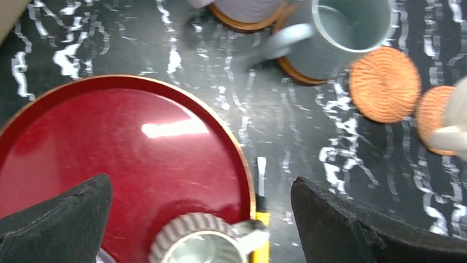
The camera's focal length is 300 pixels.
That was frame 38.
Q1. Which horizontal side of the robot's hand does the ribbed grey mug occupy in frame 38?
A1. Right

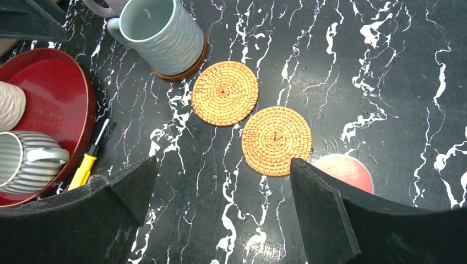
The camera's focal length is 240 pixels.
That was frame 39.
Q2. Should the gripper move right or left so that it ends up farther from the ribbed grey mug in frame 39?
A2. Right

